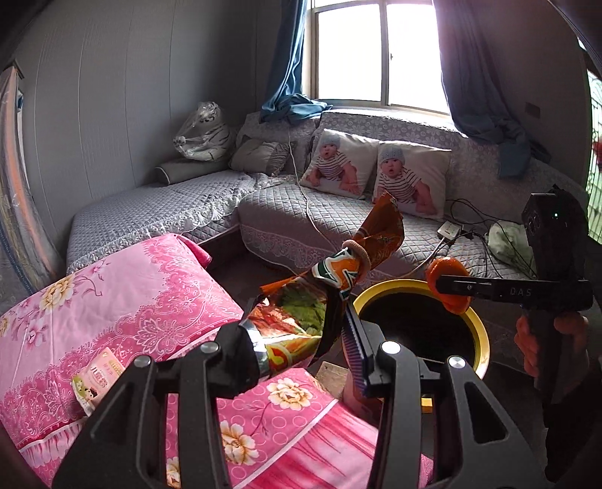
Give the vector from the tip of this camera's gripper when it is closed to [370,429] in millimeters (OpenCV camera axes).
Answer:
(82, 181, 66)

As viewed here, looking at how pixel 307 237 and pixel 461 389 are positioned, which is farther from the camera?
pixel 307 237

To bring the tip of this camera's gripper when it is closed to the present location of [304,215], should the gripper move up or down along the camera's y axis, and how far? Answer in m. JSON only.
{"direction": "up", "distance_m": 0.154}

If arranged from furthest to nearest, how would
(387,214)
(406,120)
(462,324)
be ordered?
(406,120), (462,324), (387,214)

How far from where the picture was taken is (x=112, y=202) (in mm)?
1205

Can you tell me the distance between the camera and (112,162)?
4.075ft

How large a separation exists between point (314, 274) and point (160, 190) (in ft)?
5.368

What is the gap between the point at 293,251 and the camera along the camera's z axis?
39.42 inches

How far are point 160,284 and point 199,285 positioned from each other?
7.8cm

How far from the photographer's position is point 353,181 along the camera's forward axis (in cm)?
116.3

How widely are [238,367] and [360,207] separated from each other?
1.060 m

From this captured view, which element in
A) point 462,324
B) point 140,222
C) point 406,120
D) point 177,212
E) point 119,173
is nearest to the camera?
point 462,324

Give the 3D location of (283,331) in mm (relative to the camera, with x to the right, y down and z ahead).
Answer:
(-7, 33, 84)

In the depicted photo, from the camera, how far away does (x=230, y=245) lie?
4.061 feet

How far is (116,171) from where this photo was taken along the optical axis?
1298 mm

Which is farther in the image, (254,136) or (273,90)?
(254,136)

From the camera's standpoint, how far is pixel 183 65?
133.0 cm

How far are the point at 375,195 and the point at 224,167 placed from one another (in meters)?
1.270

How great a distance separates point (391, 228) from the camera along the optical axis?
5.28 inches

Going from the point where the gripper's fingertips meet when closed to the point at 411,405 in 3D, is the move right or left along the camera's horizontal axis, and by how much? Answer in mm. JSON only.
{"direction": "right", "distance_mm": 32}

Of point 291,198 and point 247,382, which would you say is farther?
point 291,198

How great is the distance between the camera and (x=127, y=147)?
1298mm

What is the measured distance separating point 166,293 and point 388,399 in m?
0.390

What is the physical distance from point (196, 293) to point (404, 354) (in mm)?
363

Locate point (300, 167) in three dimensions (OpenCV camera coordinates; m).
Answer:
(-0.002, -0.518, 1.507)

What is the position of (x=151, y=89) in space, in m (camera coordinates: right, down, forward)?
(-1.187, -1.237, 1.237)

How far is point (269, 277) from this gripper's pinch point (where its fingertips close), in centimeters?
115.6
